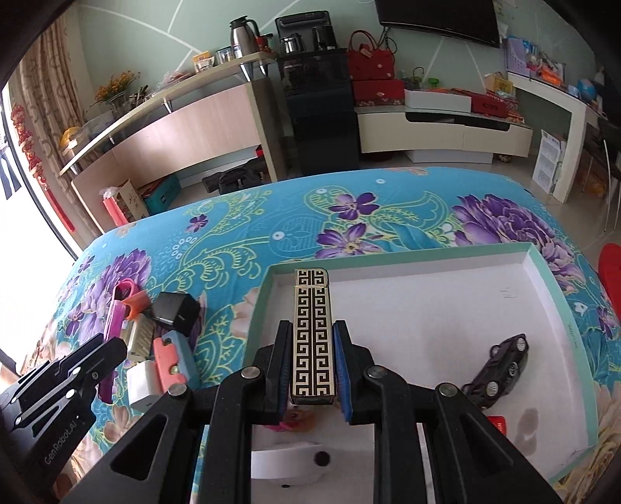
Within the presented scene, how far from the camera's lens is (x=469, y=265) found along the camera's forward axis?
201 mm

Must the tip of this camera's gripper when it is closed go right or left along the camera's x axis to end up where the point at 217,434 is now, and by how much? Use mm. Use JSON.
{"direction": "left", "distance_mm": 26}

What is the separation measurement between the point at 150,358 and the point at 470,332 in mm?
324

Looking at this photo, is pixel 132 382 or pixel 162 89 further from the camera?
pixel 162 89

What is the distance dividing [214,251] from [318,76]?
1.019m

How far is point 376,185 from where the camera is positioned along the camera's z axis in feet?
1.070

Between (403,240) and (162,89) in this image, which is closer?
(403,240)

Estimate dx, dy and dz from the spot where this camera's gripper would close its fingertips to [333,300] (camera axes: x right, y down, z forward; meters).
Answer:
(0.021, -0.005, 0.090)

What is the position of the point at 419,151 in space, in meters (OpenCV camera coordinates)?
(0.644, -0.678, 1.168)

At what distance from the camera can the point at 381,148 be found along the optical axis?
3.718 ft

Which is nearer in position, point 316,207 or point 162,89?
point 316,207

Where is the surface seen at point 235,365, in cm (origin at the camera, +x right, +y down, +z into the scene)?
(-6.6, 8.9, 19.4)

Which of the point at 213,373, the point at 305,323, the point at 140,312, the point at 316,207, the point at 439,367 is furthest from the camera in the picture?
the point at 316,207

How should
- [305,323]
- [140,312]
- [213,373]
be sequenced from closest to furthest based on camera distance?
[305,323], [213,373], [140,312]

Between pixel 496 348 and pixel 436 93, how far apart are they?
1.370 meters

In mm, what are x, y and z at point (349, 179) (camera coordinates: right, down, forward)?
(63, -135, 348)

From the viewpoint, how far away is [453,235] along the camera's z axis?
9.52 inches

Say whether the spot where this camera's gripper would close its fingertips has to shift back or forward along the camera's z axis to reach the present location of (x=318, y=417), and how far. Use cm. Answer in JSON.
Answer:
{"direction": "forward", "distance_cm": 2.0}

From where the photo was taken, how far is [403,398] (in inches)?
2.48

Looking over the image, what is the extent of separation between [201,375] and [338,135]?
119.1 cm

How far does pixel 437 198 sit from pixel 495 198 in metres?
0.105

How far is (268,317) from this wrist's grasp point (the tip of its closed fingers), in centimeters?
9.2

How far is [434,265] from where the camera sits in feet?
0.679

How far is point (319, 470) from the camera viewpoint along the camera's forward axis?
9.6 centimetres

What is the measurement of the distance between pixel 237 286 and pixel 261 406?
20.2 cm

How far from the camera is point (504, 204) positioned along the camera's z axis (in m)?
0.257

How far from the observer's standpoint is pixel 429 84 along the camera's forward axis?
1052 mm
